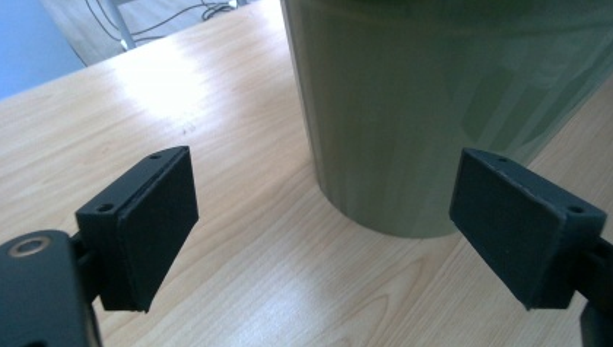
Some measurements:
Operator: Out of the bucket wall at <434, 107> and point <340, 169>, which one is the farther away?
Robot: Point <340, 169>.
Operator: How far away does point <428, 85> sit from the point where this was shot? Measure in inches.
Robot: 5.3in.
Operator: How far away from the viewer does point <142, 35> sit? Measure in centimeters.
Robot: 189.6cm.
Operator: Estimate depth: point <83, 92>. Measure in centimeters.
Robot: 41.0cm.
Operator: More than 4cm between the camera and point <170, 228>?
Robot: Yes.
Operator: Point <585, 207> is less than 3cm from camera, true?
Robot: No.
